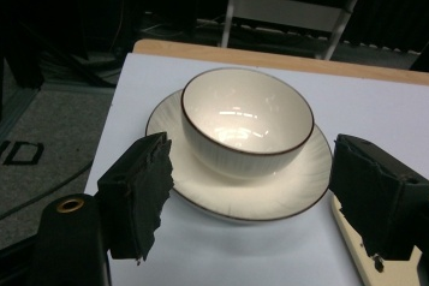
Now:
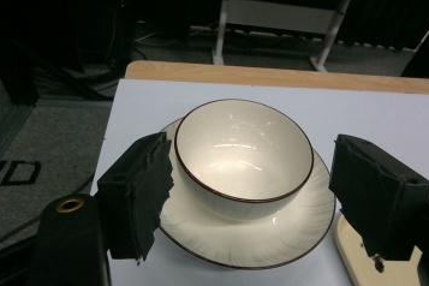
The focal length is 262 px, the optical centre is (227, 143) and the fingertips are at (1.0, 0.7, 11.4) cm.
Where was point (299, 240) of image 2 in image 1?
[296, 202]
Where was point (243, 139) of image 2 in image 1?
[246, 108]
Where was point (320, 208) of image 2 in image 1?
[317, 176]
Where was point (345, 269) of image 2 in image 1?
[341, 237]
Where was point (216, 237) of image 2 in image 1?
[217, 195]
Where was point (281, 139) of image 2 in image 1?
[283, 110]
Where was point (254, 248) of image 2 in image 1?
[252, 206]
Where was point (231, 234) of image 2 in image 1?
[231, 194]
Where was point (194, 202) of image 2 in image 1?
[197, 160]
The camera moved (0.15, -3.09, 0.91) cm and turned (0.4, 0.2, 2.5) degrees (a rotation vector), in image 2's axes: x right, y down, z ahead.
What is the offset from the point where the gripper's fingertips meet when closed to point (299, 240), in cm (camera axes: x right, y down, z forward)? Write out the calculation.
Same point in image 1: (296, 202)
Lens distortion: small
With the camera's turn undone = (296, 202) rotated by (-0.4, -0.2, -2.5) degrees = (298, 201)
Shift in y = 201 - 240 = -39 px
Pixels from centre = 201 - 143 = 58 px
Depth = (focal length * move down - pixels from centre * move ahead) / shift = (262 * (-3.09) - 58 * 0.91) / (-39) = (-809.58 - 52.78) / (-39) = -862.36 / (-39) = 22.1 cm
Right of the camera ≈ 6.2 cm
Down from the camera ≈ 8.3 cm
Offset = (right, down, depth) - fingertips = (6.2, 8.3, 22.1) - (1.0, 0.7, 11.4) = (5.2, 7.6, 10.7) cm
Would the fingertips close on that exact spot? no
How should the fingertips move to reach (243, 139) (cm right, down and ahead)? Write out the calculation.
Same point in image 1: (246, 108)
Lens distortion: small
With the camera's turn undone = (246, 108) rotated by (-0.4, -0.2, -2.5) degrees = (244, 109)
Shift in y = 109 - 139 = -30 px
Pixels from centre = 109 - 143 = -34 px
Depth = (focal length * move down - pixels from centre * move ahead) / shift = (262 * (-3.09) - (-34) * 0.91) / (-30) = (-809.58 - (-30.94)) / (-30) = -778.64 / (-30) = 26.0 cm
Right of the camera = (x - centre x) * depth / focal length = (243 - 227) * 26.0 / 262 = 1.6 cm
Down from the camera = (y - centre y) * depth / focal length = (139 - 143) * 26.0 / 262 = -0.4 cm
Offset = (right, down, depth) - fingertips = (1.6, -0.4, 26.0) - (1.0, 0.7, 11.4) = (0.6, -1.1, 14.6) cm
Would the fingertips close on that exact spot? no
